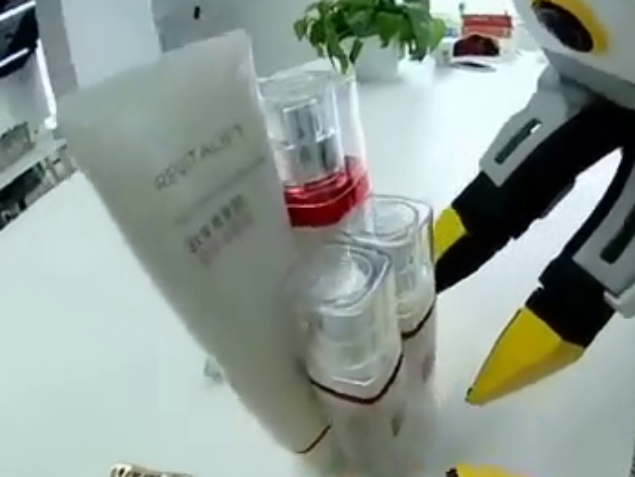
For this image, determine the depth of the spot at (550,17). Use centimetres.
8.5

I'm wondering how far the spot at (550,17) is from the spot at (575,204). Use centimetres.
30.8

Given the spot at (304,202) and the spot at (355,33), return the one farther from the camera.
spot at (355,33)

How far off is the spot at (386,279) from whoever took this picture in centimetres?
10.8

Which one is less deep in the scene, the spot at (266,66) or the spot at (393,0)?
spot at (393,0)

